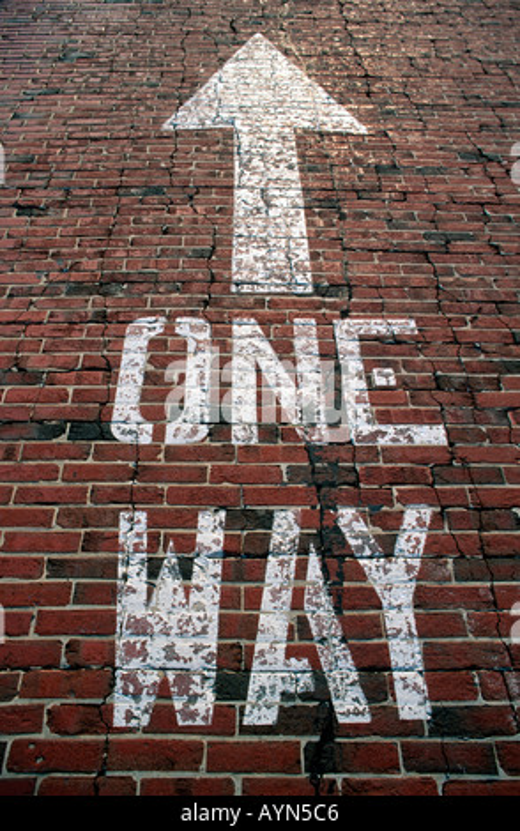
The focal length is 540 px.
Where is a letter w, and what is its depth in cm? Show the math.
Location: (167, 625)
Endpoints: (144, 725), (200, 511)
Size in pixels = √((200 − 144)² + (725 − 511)²) = 221 px
Physical size ≈ 56.8 cm
Depth = focal length × physical size ÷ size in pixels = 540 × 56.8 ÷ 221 = 138.8 cm
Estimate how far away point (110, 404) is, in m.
1.646
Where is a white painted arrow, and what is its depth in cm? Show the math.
Location: (266, 160)
Endpoints: (257, 34), (276, 290)
Size in pixels = √((276 − 257)² + (290 − 34)²) = 257 px
Physical size ≈ 103.4 cm
Depth = focal length × physical size ÷ size in pixels = 540 × 103.4 ÷ 257 = 217.3 cm
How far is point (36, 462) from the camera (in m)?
1.569
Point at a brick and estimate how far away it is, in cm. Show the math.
Location: (55, 755)
Endpoints: (7, 757), (101, 754)
Size in pixels = √((101 − 7)² + (757 − 754)²) = 94 px
Physical size ≈ 22.3 cm
Depth = focal length × physical size ÷ size in pixels = 540 × 22.3 ÷ 94 = 128.1 cm
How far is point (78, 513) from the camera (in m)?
1.508
